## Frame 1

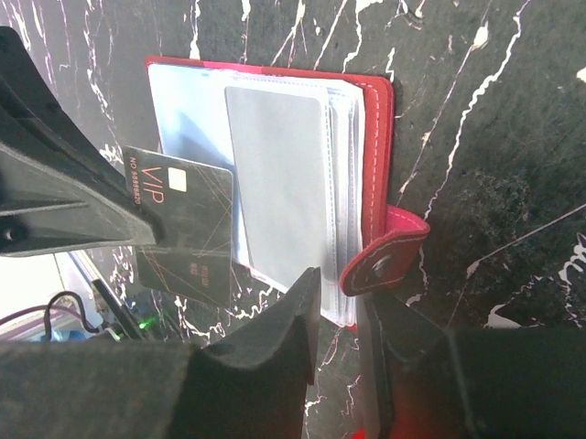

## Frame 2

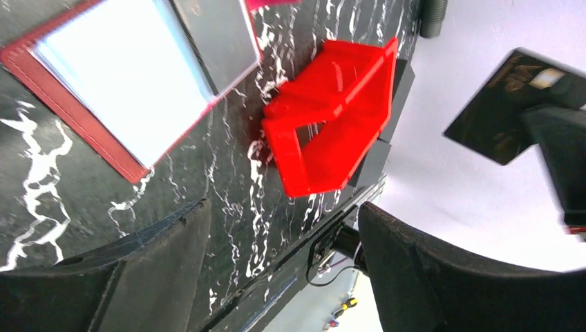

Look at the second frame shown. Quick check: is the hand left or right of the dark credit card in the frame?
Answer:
Left.
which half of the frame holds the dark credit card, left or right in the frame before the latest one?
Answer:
Left.
